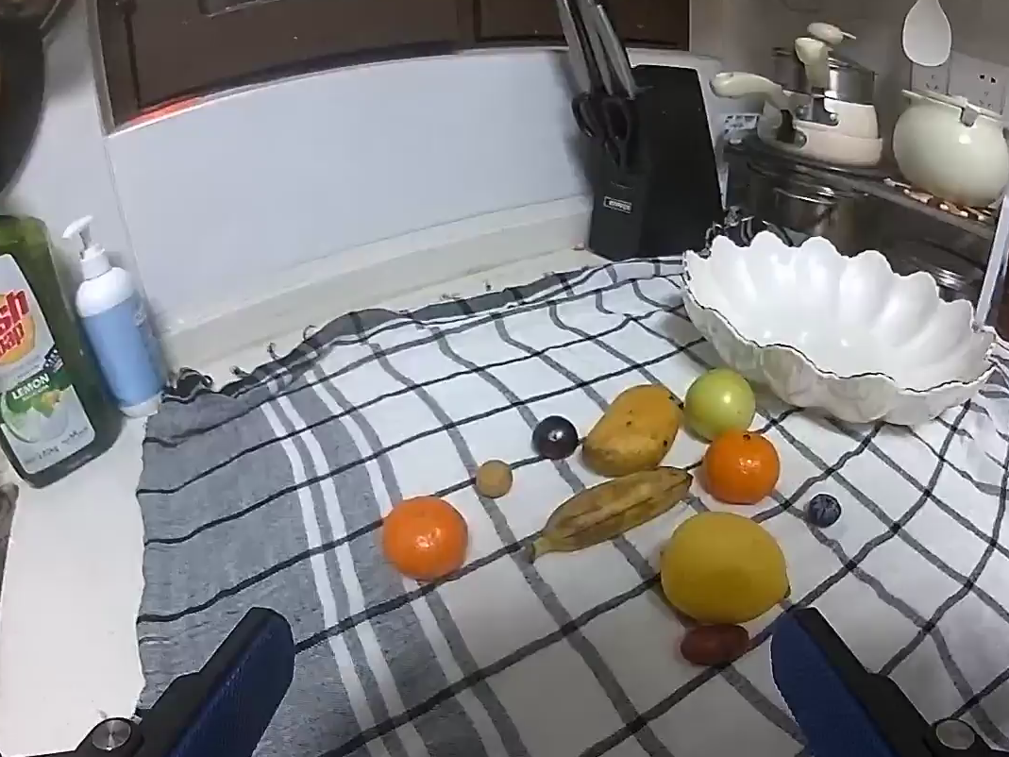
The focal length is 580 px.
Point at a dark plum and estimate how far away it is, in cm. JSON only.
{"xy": [554, 435], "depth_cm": 37.1}
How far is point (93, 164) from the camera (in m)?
0.36
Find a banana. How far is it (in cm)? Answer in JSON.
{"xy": [615, 510], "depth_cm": 31.1}
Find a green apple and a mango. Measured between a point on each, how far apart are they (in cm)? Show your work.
Green apple: pixel (720, 402), depth ≈ 36.3 cm
Mango: pixel (630, 428), depth ≈ 35.1 cm
Offset in the image plane ≈ 6.4 cm
Depth offset = 36.3 - 35.1 = 1.2 cm
Distance = √(offset in the image plane² + depth offset²) = √(6.4² + 1.2²) = 6.5 cm
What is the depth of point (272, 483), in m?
0.37
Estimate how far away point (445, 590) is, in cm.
29.9
